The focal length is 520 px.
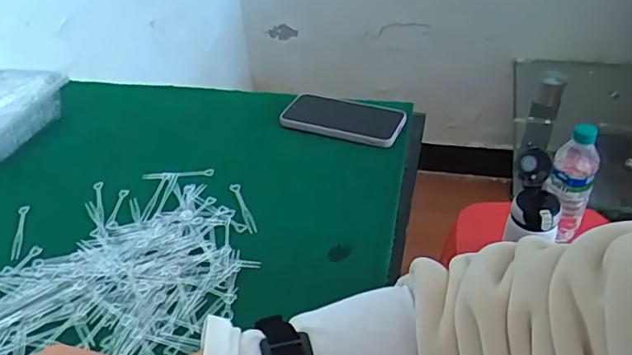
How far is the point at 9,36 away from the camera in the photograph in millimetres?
832

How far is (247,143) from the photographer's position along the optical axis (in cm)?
67.3

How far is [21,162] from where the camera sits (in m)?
0.688

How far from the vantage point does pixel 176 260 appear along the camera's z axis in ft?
1.677

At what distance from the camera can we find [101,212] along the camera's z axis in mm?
582

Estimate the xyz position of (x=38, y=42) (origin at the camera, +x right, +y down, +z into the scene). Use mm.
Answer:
(-448, -218, 837)

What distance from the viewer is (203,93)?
2.507ft

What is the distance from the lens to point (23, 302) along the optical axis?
0.484m

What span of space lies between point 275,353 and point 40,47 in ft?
2.368

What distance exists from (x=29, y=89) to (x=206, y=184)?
29.4 centimetres

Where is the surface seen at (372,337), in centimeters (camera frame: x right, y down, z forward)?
(4.1, 11.7, 37.8)

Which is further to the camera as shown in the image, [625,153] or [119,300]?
[625,153]

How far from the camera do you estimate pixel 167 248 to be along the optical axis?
52.5 cm

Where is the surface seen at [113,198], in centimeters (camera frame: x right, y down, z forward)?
(-23.4, 2.5, 59.9)

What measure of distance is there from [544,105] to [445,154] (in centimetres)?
37.4

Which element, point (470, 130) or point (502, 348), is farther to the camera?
point (470, 130)

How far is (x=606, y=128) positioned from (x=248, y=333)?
1.129 metres

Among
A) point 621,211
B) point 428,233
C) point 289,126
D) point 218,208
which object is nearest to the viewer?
point 218,208

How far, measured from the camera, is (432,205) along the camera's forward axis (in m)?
1.544

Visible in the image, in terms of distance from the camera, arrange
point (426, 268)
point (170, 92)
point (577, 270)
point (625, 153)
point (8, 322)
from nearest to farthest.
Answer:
point (577, 270)
point (426, 268)
point (8, 322)
point (170, 92)
point (625, 153)

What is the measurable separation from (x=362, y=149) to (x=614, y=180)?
0.847 meters

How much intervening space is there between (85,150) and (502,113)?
4.084 ft

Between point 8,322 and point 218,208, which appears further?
point 218,208
